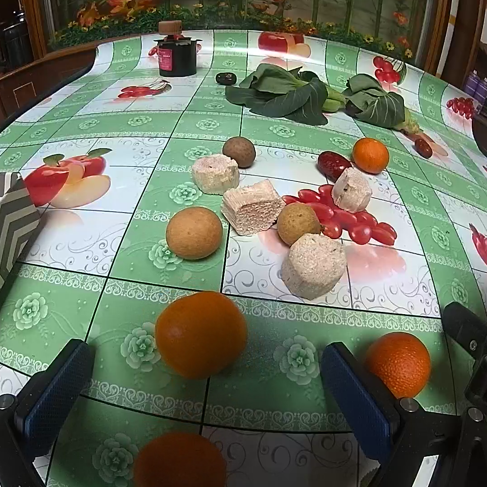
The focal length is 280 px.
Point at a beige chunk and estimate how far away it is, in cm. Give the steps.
Location: (251, 208)
Opposite edges: (229, 222), (275, 190)
Apparent span = sqrt((275 - 229)**2 + (222 - 190)**2) = 56 px
Physical span ~ 3.0 cm
Depth = focal length * physical span / apparent span = 280 * 3.0 / 56 = 15.0 cm
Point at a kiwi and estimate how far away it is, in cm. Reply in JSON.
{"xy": [296, 220], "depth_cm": 13.3}
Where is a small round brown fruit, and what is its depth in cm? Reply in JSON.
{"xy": [238, 147], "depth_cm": 17.7}
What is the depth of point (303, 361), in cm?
11.3
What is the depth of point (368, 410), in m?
0.067
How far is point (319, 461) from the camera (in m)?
0.086
